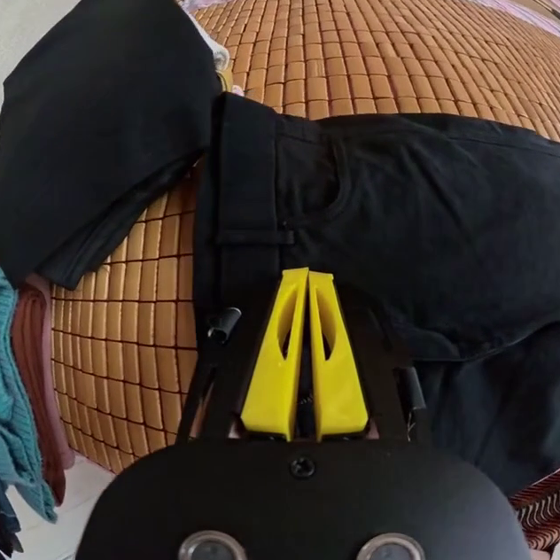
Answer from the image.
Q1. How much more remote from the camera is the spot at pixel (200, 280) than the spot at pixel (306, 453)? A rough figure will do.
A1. 6 inches

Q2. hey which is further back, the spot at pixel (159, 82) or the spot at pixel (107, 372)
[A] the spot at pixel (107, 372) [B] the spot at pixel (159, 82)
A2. A

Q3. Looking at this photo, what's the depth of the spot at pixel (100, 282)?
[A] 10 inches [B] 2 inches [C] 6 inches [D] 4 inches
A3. A

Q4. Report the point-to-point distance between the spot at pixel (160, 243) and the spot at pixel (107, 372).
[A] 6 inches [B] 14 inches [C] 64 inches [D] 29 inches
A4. A

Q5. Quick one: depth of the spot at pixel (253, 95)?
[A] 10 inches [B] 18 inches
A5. A

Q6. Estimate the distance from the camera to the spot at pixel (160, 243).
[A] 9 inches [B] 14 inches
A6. A

